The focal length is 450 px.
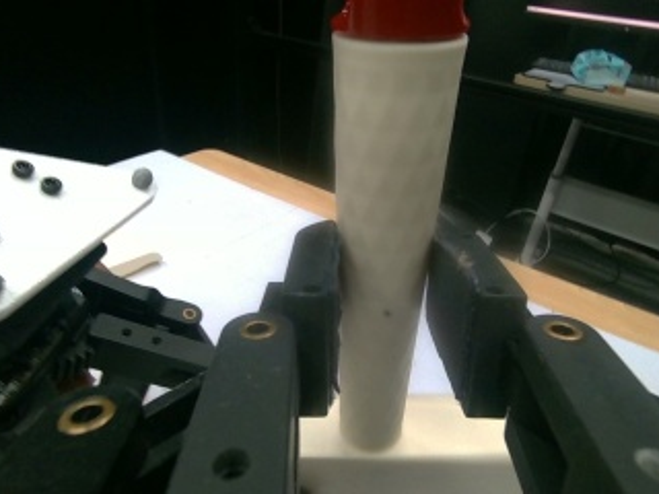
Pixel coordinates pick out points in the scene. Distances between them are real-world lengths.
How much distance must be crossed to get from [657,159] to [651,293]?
560mm

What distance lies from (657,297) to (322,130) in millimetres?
1403

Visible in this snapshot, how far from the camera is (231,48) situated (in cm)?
148.1

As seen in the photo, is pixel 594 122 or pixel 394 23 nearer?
pixel 394 23

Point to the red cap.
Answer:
[400, 15]

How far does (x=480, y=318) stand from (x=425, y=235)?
0.022 m

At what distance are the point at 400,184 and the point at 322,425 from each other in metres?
0.112

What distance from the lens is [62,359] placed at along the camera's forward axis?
14.9 cm

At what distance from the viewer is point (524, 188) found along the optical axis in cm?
167.8

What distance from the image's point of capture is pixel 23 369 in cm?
13.2

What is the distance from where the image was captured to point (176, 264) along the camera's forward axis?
454 millimetres

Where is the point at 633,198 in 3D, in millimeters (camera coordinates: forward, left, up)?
(1464, -1028, 164)

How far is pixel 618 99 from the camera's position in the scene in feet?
3.261

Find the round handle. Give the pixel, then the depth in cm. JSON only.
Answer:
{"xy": [390, 206], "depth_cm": 8.5}

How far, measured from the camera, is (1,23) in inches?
38.51

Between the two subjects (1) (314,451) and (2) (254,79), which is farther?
(2) (254,79)

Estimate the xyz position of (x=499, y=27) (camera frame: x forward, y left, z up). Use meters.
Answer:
(1.412, -0.548, 0.707)

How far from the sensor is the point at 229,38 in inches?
57.72

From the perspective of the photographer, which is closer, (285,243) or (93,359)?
(93,359)
